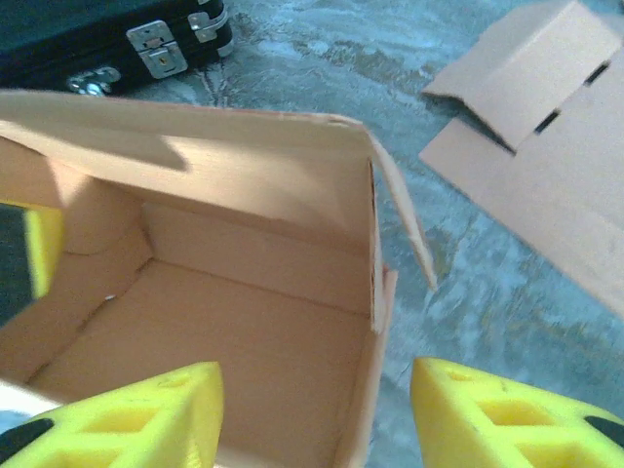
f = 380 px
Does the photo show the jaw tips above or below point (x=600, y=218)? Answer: Below.
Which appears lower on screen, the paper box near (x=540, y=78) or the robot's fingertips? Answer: The robot's fingertips.
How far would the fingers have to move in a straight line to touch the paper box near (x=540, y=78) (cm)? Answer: 24 centimetres.
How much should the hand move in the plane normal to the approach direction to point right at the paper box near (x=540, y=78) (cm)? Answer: 14 centimetres to the right / 6 centimetres up.
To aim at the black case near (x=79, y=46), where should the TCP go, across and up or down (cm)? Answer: 15 centimetres to the left / 8 centimetres up.
